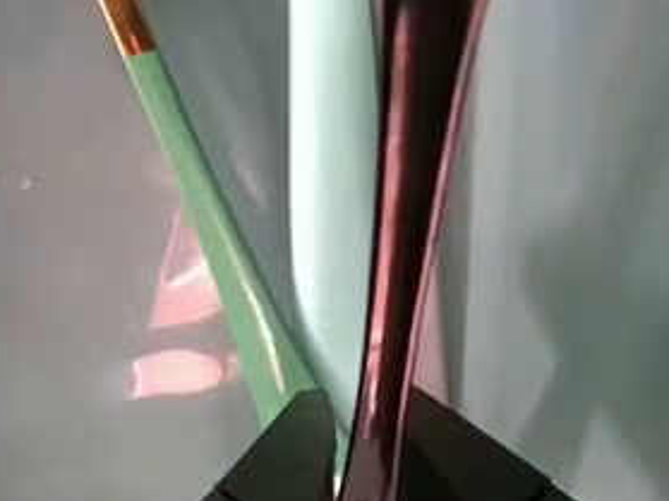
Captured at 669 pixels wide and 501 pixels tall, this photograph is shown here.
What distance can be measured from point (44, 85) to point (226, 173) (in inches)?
1.30

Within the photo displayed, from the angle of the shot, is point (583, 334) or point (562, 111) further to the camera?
point (583, 334)

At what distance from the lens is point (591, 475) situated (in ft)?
0.62

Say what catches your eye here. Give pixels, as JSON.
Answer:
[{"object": "spoon handle", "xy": [408, 204]}]

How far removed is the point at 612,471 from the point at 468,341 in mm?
59

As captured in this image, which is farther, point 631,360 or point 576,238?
point 631,360

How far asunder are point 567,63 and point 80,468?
13.4 centimetres

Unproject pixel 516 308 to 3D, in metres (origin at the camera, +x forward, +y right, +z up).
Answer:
(0.156, 0.036, -0.012)

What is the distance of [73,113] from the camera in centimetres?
12.5

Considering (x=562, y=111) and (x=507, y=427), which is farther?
(x=507, y=427)

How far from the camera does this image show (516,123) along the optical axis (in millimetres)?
132

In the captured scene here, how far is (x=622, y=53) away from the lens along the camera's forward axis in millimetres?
126

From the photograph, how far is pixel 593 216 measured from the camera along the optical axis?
0.14m

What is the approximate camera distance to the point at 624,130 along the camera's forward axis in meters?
0.13

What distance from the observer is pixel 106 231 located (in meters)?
0.14

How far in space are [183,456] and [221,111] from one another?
0.09m

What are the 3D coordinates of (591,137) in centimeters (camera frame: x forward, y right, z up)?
(13.4, 4.3, 1.9)

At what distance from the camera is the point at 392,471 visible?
0.301ft
